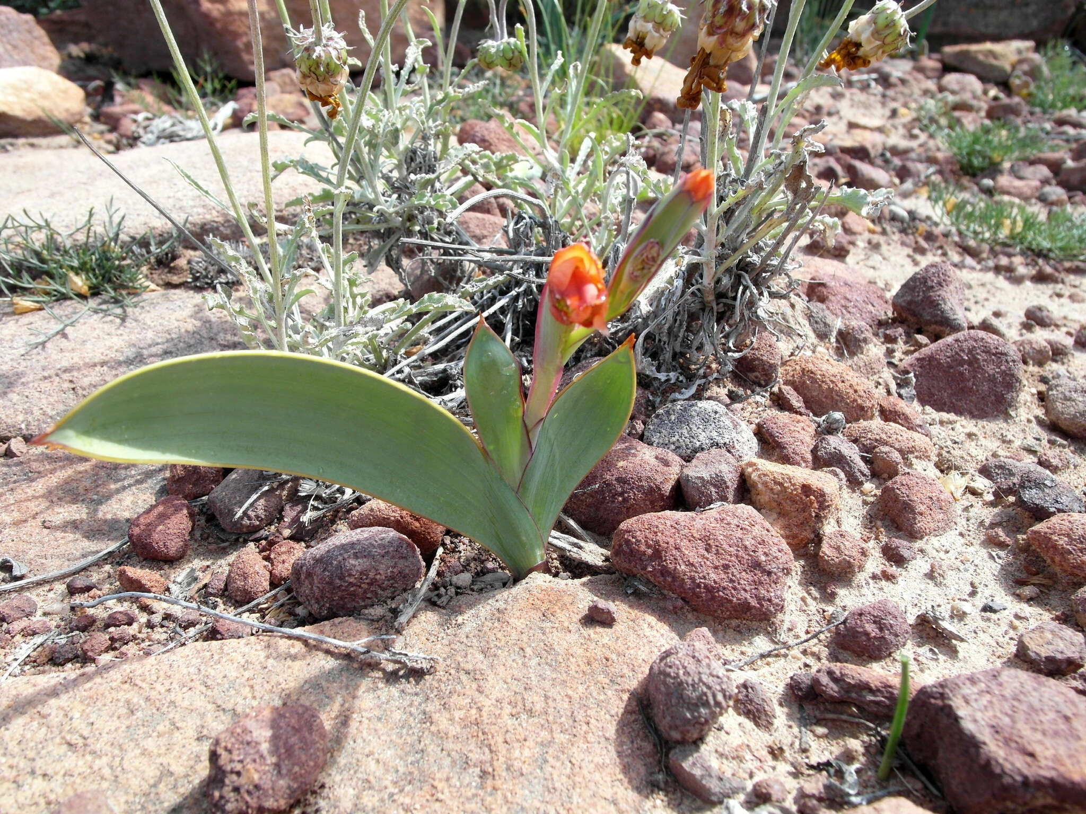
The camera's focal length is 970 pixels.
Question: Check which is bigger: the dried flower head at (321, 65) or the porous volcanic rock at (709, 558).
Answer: the porous volcanic rock

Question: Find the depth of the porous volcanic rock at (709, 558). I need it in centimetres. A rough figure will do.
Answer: roughly 28 cm

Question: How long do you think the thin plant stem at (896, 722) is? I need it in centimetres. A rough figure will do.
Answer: roughly 3 cm

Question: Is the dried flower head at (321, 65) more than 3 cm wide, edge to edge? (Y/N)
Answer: N

